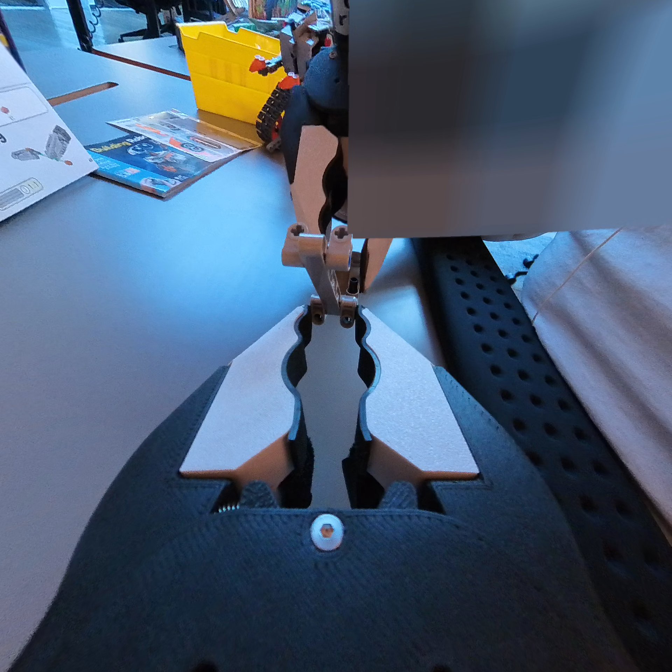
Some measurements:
distance camera the black perforated mat near column 509, row 363 Answer: 22 cm
The yellow bin near column 229, row 80 is how far from the camera? Answer: 47 cm
What depth would a depth sensor at the camera report for the tracked brick vehicle near column 276, row 105? Answer: 43 cm
how far away is the spot at column 31, row 457 from the camera in this shot Answer: 14 cm
Measured from the camera, is the spot at column 92, row 386 farther than the spot at column 507, row 289? Answer: no
Find the distance between the spot at column 281, row 469 and the camera. Answer: 7 cm
Please report the distance between the lens and the spot at column 285, row 280. Answer: 26 cm
Please tell me the depth of the spot at column 83, row 90 as seen from the camera. Answer: 45 cm
